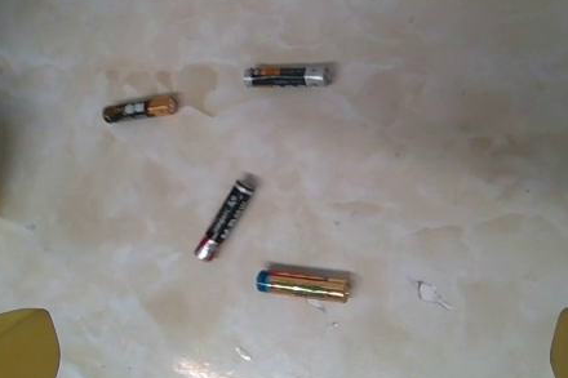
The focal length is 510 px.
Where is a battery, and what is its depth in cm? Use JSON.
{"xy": [238, 200], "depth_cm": 24.6}
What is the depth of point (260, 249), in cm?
24.5
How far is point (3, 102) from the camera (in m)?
0.32
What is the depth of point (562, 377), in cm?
9.2
